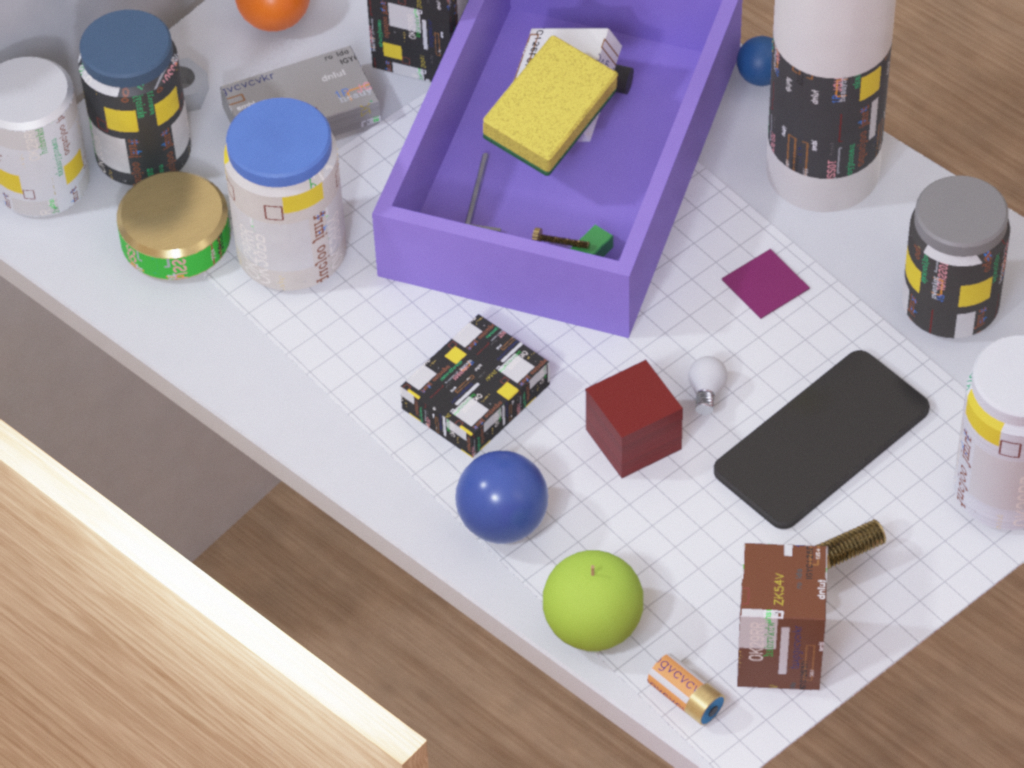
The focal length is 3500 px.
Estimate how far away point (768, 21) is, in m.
3.785
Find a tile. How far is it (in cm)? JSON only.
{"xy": [765, 283], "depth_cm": 264.7}
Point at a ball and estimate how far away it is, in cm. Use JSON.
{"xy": [501, 497], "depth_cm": 246.5}
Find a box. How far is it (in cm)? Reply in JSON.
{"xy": [782, 616], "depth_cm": 236.3}
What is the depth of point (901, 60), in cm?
374.8
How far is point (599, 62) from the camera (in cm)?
267.5
